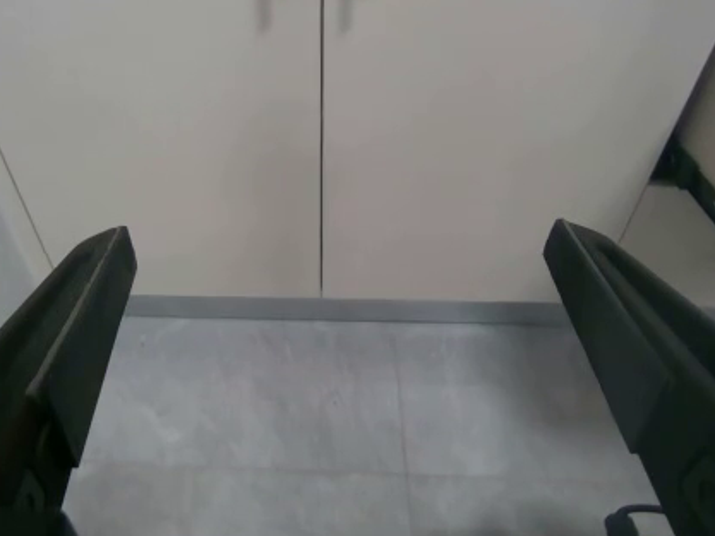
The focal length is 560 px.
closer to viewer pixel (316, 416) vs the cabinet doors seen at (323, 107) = cabinet doors seen at (323, 107)
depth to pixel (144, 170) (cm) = 69.2
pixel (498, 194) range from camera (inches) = 29.9
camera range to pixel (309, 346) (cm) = 96.3
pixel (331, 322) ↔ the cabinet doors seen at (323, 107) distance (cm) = 45.0
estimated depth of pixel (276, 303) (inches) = 38.1
